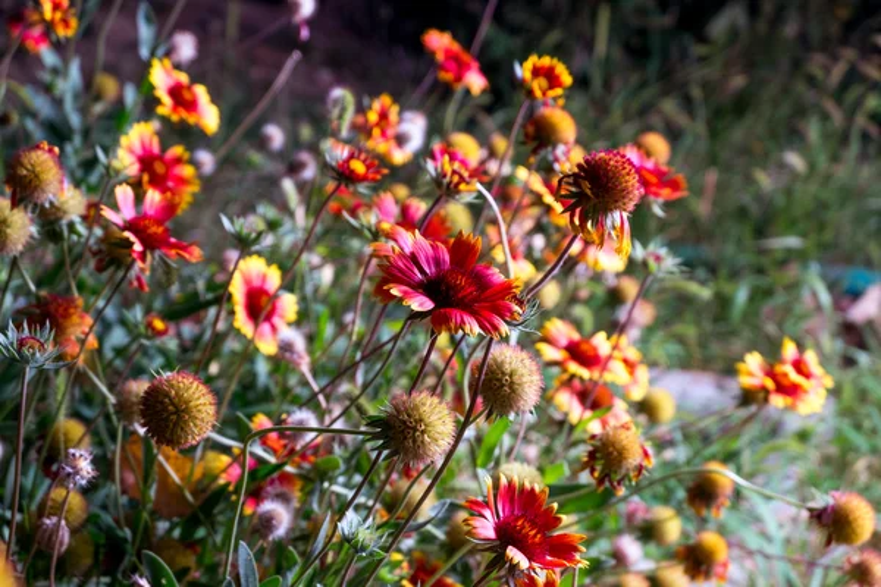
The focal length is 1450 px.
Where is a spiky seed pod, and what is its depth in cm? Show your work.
Pixel: (414, 429)
Edges: (367, 424), (454, 427)
Size in pixels = √((454 − 367)² + (427 − 424)²) = 87 px
True size ≈ 2.8 cm
Distance from the camera = focal length × true size ÷ size in pixels = 1450 × 2.8 ÷ 87 = 46.7 cm
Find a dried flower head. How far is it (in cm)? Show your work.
Pixel: (602, 198)
Edges: (598, 151), (621, 257)
Size in pixels = √((621 − 598)² + (257 − 151)²) = 108 px
True size ≈ 3.7 cm
Distance from the camera = focal length × true size ÷ size in pixels = 1450 × 3.7 ÷ 108 = 49.7 cm
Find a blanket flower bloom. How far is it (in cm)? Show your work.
Pixel: (445, 283)
Edges: (373, 248), (516, 316)
Size in pixels = √((516 − 373)² + (316 − 248)²) = 158 px
True size ≈ 5.1 cm
Distance from the camera = focal length × true size ÷ size in pixels = 1450 × 5.1 ÷ 158 = 46.8 cm
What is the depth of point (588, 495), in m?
0.611
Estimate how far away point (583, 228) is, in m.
0.493
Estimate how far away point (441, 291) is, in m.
0.474
